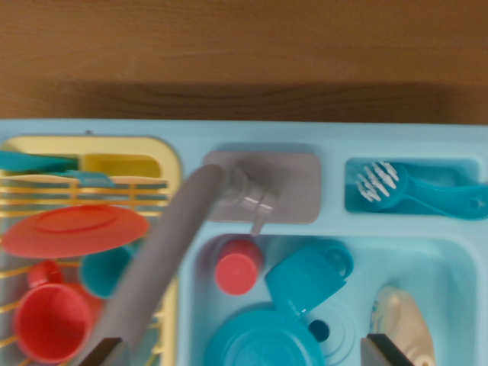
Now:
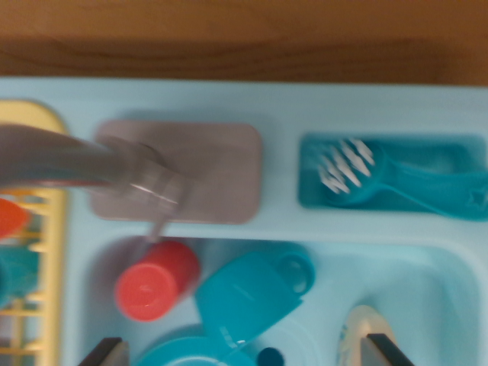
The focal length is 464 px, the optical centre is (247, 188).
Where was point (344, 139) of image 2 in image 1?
[375, 162]
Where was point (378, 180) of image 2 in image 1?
[402, 192]
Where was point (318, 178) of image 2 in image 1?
[357, 191]
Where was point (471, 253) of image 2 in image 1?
[470, 243]
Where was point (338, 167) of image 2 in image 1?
[372, 182]
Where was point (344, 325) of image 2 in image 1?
[375, 301]
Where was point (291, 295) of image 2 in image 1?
[338, 278]
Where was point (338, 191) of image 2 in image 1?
[372, 199]
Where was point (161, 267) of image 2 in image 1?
[245, 256]
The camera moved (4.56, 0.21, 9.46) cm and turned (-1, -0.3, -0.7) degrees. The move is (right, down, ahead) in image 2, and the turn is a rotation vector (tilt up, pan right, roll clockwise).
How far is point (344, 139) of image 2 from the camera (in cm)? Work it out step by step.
Match in image 1: (375, 162)
Lens distortion: small
With the camera's turn undone = (375, 162) rotated by (1, 0.3, 0.7) degrees = (378, 155)
Disparity in x = 378 − 344 = 34 px
Pixels from centre = 378 − 247 = 131 px
Depth = (focal length × move right − pixels from centre × move ahead) ÷ disparity = (464 × 4.56 − 131 × 9.46) ÷ 34 = (2115.84 − 1239.26) ÷ 34 = 876.58 ÷ 34 = 25.8 cm
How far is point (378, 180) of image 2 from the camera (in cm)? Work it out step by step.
Match in image 1: (402, 192)
Lens distortion: small
With the camera's turn undone = (402, 192) rotated by (1, 0.3, 0.7) degrees = (405, 186)
Disparity in x = 405 − 378 = 27 px
Pixels from centre = 405 − 247 = 158 px
Depth = (focal length × move right − pixels from centre × move ahead) ÷ disparity = (464 × 4.56 − 158 × 9.46) ÷ 27 = (2115.84 − 1494.68) ÷ 27 = 621.16 ÷ 27 = 23.0 cm
